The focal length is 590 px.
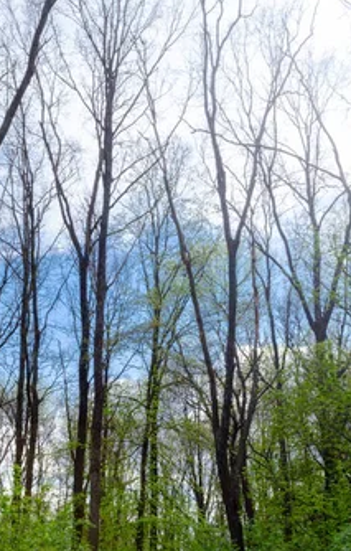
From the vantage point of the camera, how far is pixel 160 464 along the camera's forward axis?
22.2 metres

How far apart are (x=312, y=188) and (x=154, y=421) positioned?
10180mm

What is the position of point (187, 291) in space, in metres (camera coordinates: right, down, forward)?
(0.43, 0.64, 22.32)

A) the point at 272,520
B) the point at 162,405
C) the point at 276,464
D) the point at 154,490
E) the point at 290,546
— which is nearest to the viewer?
the point at 290,546

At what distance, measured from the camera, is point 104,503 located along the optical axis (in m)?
19.8

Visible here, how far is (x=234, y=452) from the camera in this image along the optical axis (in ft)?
57.2

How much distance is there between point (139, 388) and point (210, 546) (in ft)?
41.6

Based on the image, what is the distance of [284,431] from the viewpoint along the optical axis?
42.5ft

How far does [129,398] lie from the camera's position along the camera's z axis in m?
22.6

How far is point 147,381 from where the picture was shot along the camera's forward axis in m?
23.9

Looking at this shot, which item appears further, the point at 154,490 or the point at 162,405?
the point at 162,405

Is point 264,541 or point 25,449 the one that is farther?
point 25,449

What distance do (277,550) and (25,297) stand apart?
40.7 ft

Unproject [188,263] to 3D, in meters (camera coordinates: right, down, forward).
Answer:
(0.35, -0.28, 15.82)

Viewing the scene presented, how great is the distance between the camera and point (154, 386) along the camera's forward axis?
22197 mm

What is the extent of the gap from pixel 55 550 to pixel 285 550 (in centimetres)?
477

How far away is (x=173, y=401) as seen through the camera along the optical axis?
27.6 meters

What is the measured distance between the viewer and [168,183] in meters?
18.2

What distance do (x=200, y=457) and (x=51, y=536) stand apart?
2475cm

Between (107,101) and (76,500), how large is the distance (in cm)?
1139

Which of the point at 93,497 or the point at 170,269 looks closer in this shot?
the point at 93,497

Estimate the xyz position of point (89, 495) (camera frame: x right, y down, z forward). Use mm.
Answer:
(-2499, 6392, 16584)

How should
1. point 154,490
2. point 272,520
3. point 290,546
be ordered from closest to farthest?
point 290,546
point 272,520
point 154,490
